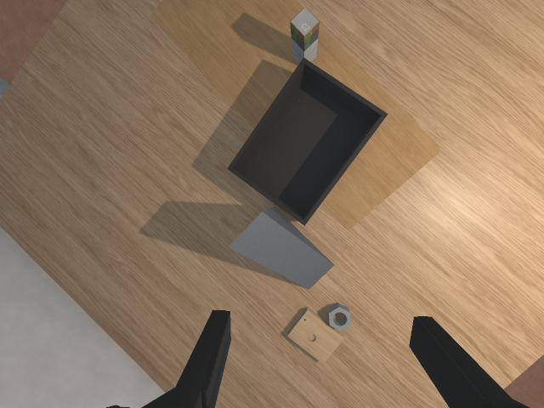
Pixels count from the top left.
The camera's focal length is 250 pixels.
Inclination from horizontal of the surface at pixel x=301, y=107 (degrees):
0
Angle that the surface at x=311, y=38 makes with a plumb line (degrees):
0
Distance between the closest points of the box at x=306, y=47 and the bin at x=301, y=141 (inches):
0.6
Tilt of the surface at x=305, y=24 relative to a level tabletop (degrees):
0
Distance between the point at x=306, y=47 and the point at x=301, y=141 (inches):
5.9
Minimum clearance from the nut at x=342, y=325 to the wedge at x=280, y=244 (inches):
1.9
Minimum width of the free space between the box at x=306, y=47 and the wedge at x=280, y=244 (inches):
10.3
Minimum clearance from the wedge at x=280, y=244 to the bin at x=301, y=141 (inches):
0.4
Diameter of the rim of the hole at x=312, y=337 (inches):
0.6
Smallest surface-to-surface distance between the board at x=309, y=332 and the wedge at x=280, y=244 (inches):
1.3
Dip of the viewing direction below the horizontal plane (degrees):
83
